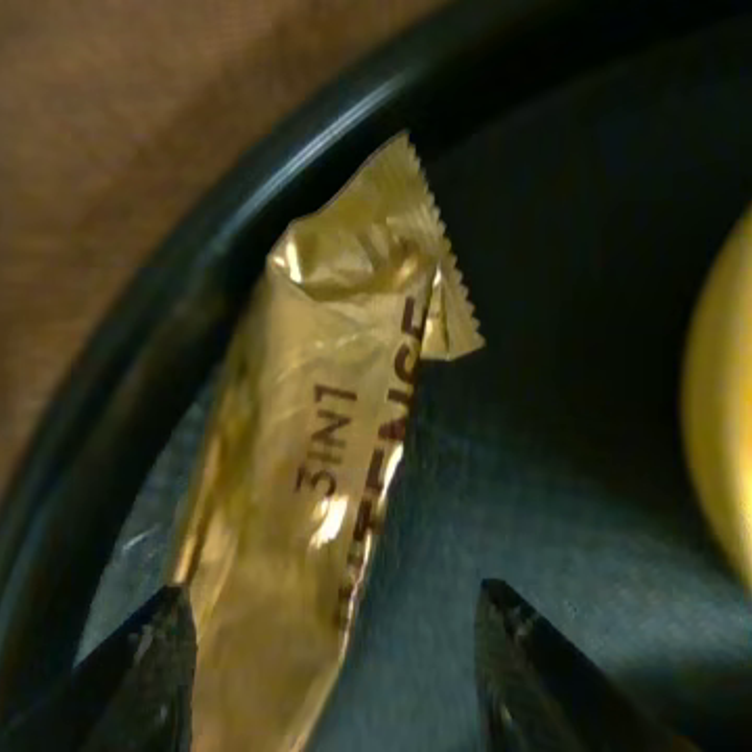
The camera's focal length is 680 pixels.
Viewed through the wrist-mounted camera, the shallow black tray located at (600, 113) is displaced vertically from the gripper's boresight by 6 cm up.
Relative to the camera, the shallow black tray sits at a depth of 12 cm.
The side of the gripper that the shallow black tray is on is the right.
